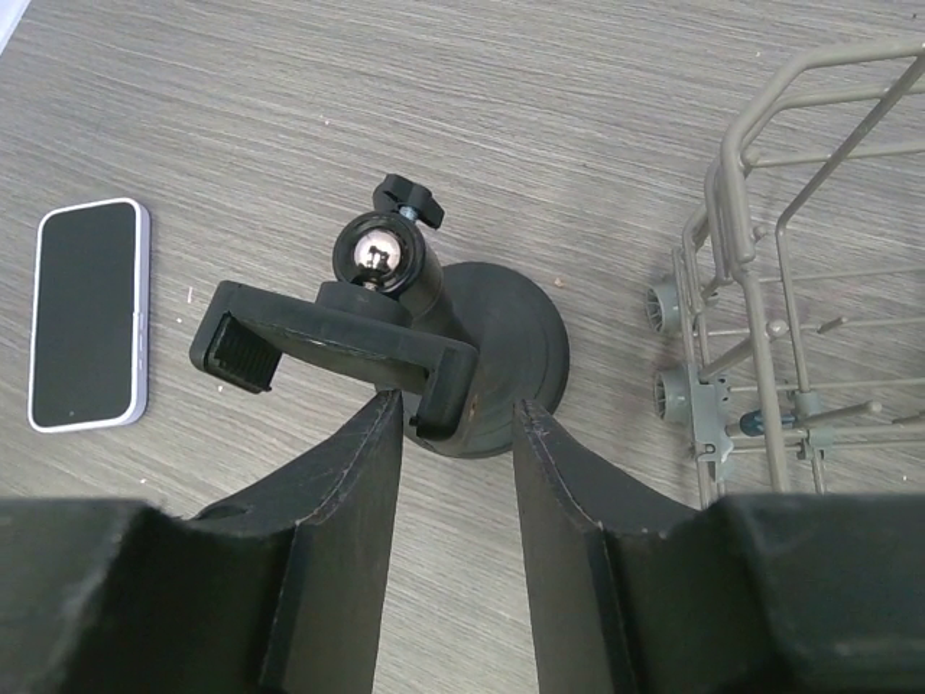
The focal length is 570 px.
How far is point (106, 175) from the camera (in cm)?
39.3
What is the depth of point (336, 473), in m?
0.093
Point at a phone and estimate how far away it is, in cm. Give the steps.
Position in the image: (88, 362)
Endpoints: (86, 428), (91, 202)
Apparent size = √((91 - 86)² + (428 - 202)²) = 226 px
True size ≈ 15.1 cm
Depth = focal length × true size / apparent size = 570 × 15.1 / 226 = 38.1 cm
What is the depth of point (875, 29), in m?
0.331
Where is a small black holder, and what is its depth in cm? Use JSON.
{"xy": [493, 346], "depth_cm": 31.3}
